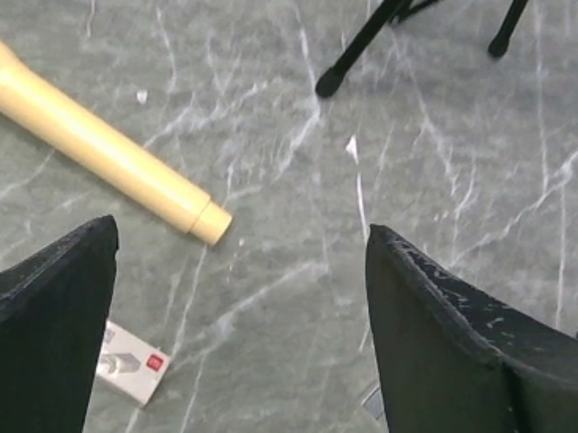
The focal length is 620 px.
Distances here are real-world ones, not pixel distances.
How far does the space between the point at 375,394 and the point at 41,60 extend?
0.34 metres

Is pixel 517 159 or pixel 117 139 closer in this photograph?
pixel 117 139

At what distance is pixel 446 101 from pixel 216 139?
0.24m

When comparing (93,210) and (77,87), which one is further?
(77,87)

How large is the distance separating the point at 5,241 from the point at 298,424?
220mm

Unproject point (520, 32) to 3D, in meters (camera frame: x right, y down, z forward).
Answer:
(0.253, -0.202, 0.667)

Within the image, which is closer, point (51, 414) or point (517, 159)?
point (51, 414)

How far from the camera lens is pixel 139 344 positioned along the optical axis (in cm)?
37.5

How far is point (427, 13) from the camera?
62.4cm

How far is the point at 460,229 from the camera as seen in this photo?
523 mm

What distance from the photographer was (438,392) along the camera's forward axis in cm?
9.0

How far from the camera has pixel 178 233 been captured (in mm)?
430

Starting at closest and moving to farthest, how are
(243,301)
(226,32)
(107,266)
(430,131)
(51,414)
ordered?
1. (51,414)
2. (107,266)
3. (243,301)
4. (226,32)
5. (430,131)

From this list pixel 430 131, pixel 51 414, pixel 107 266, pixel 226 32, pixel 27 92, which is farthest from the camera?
pixel 430 131

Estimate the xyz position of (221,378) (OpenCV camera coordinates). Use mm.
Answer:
(-44, 103, 402)

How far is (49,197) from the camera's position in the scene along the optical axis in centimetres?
40.6

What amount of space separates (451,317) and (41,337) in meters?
0.07

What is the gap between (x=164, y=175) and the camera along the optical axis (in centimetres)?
40.8

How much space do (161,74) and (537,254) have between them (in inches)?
13.90

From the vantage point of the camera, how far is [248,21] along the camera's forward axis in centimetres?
53.1

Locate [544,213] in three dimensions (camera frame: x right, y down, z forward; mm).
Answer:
(231, -4, 568)

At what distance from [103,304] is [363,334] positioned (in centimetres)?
33.3

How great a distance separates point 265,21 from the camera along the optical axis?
21.20 inches
